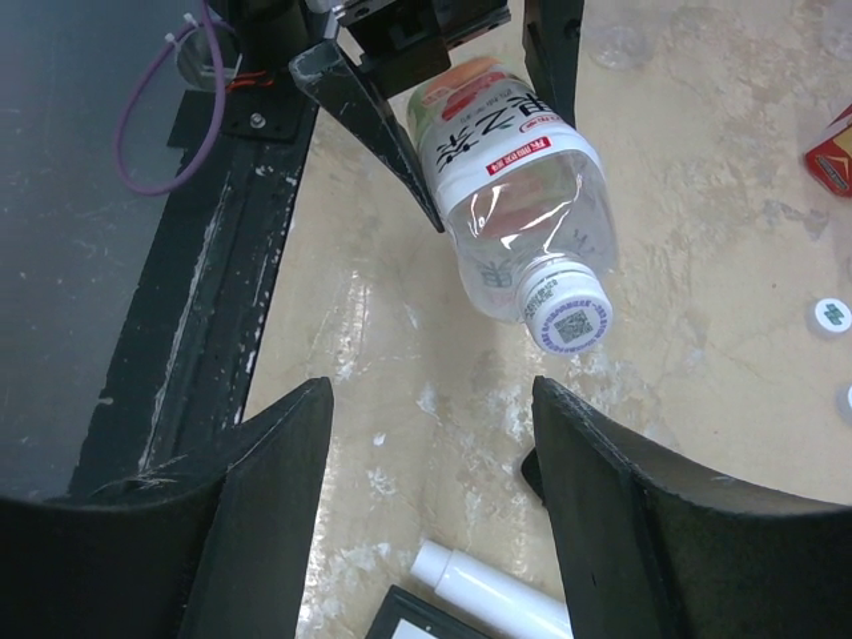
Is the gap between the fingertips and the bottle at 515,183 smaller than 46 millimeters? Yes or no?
No
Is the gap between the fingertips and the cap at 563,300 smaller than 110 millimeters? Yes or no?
Yes
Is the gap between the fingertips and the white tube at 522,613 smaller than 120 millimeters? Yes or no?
No
